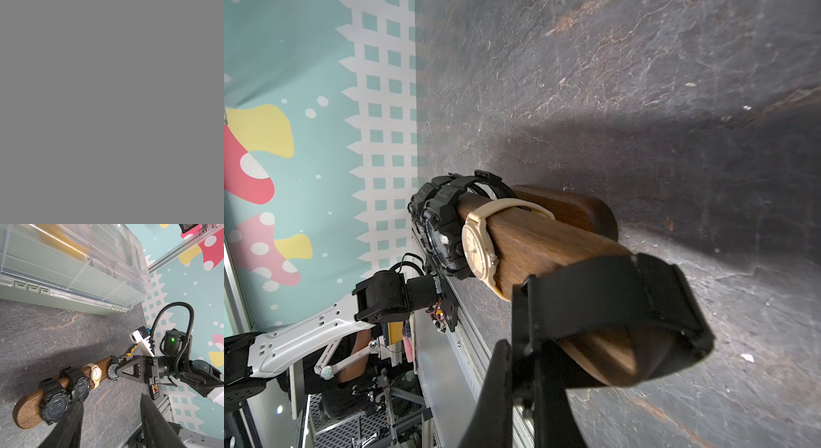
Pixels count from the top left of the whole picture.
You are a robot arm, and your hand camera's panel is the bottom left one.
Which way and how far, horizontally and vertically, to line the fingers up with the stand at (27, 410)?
13.4 cm to the left, 10.7 cm down
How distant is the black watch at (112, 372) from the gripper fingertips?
~25.9 cm
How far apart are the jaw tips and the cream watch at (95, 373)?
~21.9 cm
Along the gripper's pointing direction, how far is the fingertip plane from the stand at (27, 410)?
~6.4 cm
